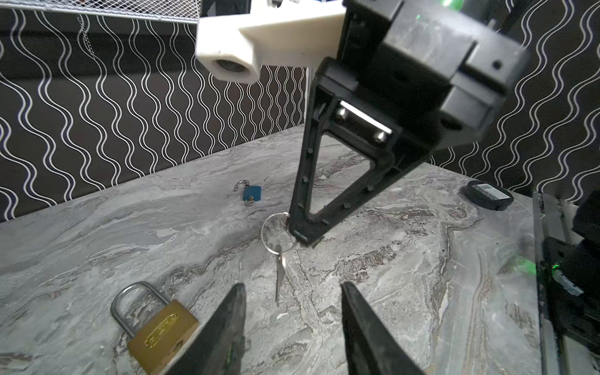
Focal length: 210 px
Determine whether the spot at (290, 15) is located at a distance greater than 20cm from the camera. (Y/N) N
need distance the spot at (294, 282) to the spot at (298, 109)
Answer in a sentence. That's roughly 71.6cm.
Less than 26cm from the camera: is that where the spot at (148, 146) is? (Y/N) N
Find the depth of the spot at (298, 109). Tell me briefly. Somewhere near 89.3cm.
